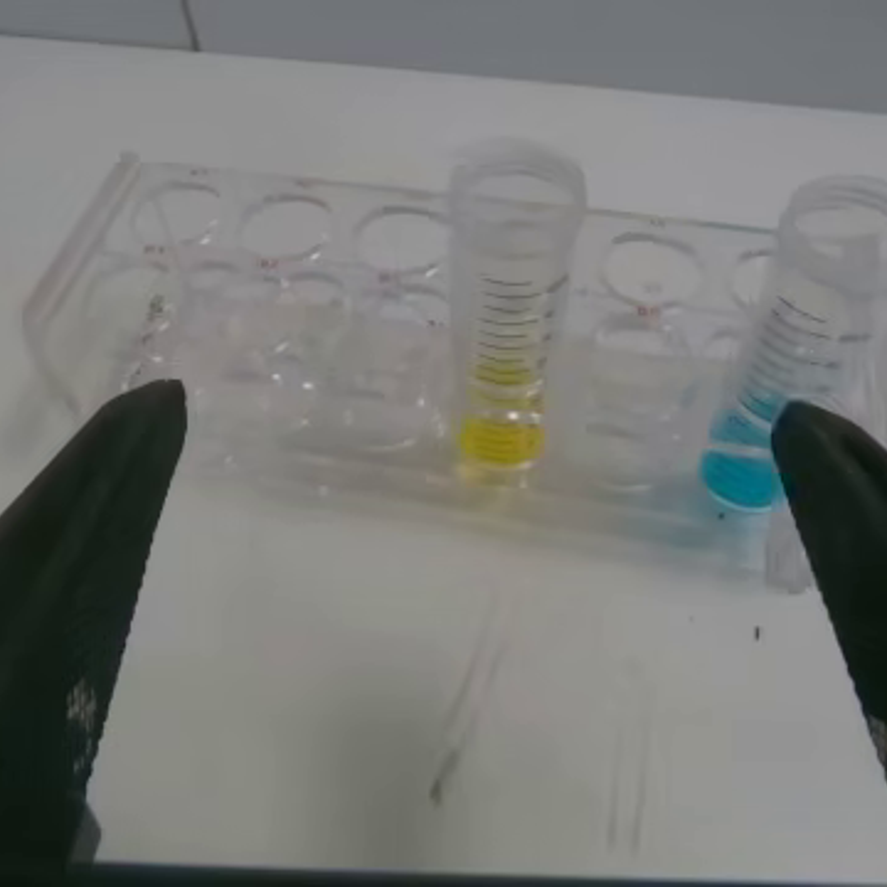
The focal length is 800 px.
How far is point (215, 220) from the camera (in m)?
0.347
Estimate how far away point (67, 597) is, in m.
0.082
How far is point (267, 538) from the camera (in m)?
0.268
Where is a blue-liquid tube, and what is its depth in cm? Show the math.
Pixel: (801, 304)
Edge pixels: (757, 313), (862, 373)
Size in pixels = √((862 - 757)² + (373 - 313)²) = 121 px
True size ≈ 2.7 cm
Depth = focal length × true size / size in pixels = 800 × 2.7 / 121 = 17.9 cm
